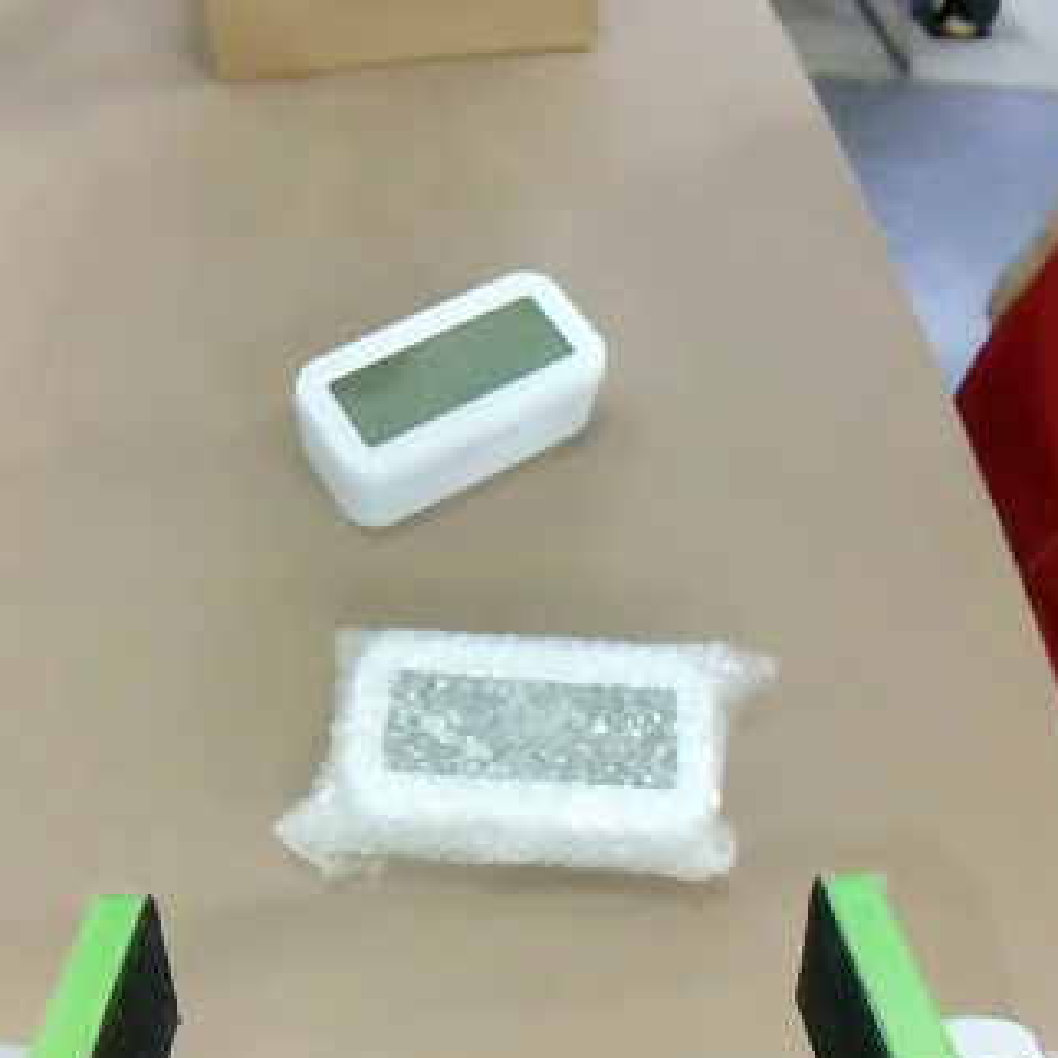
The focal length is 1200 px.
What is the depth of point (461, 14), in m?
0.675
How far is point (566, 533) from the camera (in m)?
0.543
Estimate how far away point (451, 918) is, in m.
0.457
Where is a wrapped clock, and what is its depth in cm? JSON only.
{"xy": [527, 750], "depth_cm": 43.6}
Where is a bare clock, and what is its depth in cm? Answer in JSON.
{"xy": [445, 392], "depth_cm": 52.3}
